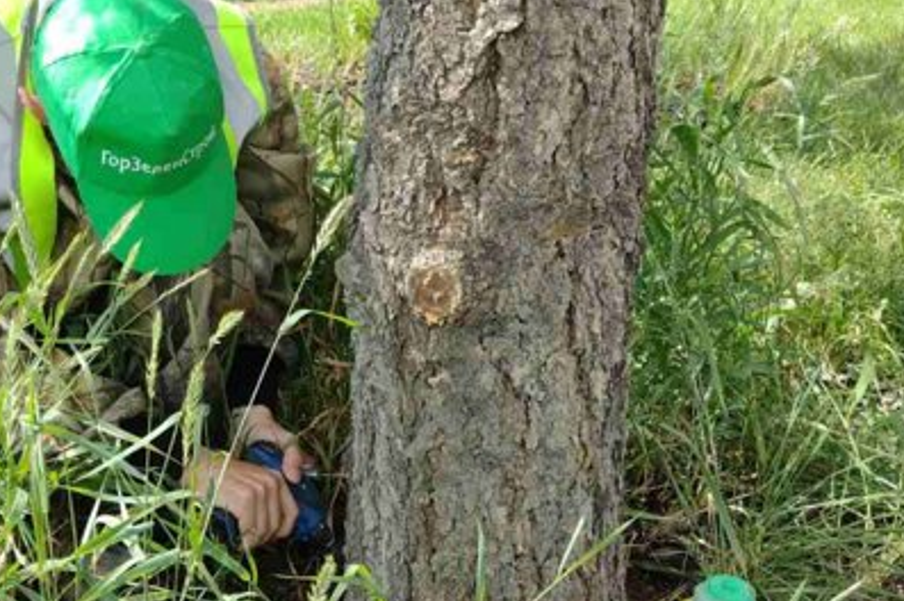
The distance between the lens and the blue tool is 5 ft.
